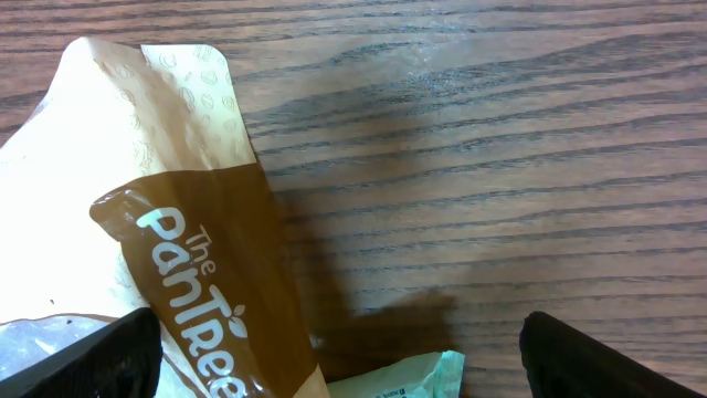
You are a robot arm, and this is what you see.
Tell me the horizontal and vertical moves to align the end effector with the packet @ (140, 221). Answer in cm. Positive means right and down. (-5, -3)
